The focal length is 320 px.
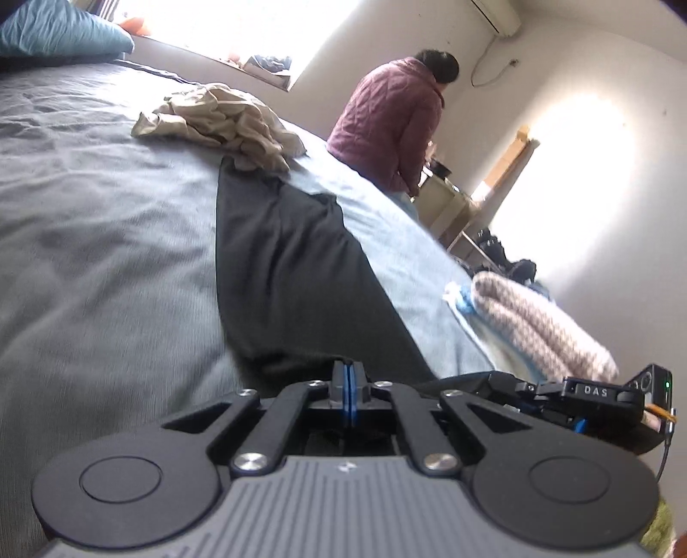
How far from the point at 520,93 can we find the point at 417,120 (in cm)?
138.0

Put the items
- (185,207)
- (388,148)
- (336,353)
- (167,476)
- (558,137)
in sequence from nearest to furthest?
(167,476) → (336,353) → (185,207) → (388,148) → (558,137)

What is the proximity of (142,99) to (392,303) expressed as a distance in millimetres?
799

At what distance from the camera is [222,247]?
317 millimetres

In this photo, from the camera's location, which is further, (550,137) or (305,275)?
(550,137)

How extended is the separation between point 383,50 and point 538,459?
2.53 metres

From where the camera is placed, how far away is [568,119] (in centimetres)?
147.9

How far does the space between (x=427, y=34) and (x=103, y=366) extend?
8.951 ft

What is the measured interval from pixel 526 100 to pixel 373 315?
2333 millimetres

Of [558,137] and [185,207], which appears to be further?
[558,137]

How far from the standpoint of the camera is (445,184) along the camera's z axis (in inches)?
72.92

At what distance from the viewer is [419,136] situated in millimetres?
1217

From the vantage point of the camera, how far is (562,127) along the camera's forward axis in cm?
151.4

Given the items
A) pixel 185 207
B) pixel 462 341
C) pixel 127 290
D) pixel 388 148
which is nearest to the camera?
pixel 127 290

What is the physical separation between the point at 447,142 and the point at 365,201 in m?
1.82

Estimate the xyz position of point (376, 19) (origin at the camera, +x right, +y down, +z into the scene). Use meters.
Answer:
(0.216, -1.944, 1.648)

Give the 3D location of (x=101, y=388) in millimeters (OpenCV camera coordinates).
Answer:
(-146, 57, 145)

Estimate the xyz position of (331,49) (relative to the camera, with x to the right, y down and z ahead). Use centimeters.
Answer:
(-10.0, -168.3, 173.8)

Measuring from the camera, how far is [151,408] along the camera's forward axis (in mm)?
159

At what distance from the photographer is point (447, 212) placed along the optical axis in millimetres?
1973

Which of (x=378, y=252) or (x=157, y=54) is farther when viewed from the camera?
(x=157, y=54)

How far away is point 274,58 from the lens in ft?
6.38

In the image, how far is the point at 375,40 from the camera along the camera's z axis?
1764 mm
